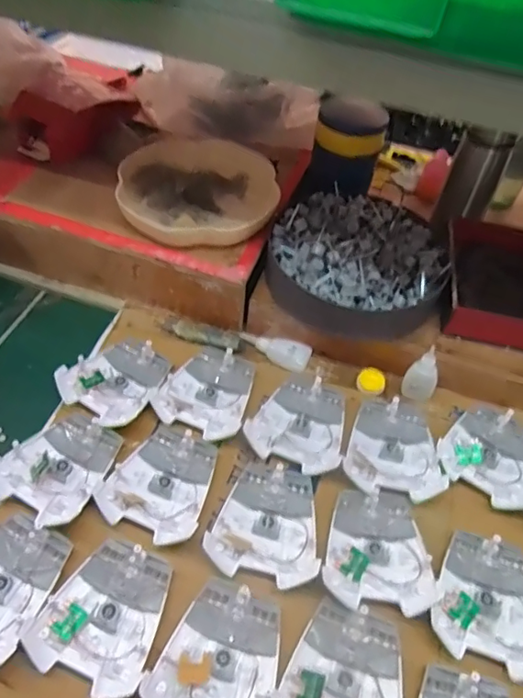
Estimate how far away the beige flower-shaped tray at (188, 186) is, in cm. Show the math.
Edges: (115, 189), (280, 197)
Real size ≈ 21.1 cm
Apparent size = √((280 - 115)² + (197 - 189)²) = 165 px
Focal length ≈ 530 px
Distance = focal length × real size / apparent size = 530 × 21.1 / 165 = 67.8 cm
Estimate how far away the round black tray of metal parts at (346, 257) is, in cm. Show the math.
Edges: (265, 267), (450, 267)
Real size ≈ 22.3 cm
Apparent size = 450 - 265 = 185 px
Distance = focal length × real size / apparent size = 530 × 22.3 / 185 = 63.9 cm
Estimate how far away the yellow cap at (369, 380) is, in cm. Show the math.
Edges: (355, 381), (386, 381)
Real size ≈ 3.6 cm
Apparent size = 386 - 355 = 31 px
Distance = focal length × real size / apparent size = 530 × 3.6 / 31 = 61.5 cm
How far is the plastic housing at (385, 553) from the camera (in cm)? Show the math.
Edges: (355, 489), (355, 609)
Real size ≈ 10.9 cm
Apparent size = 609 - 489 = 120 px
Distance = focal length × real size / apparent size = 530 × 10.9 / 120 = 48.1 cm
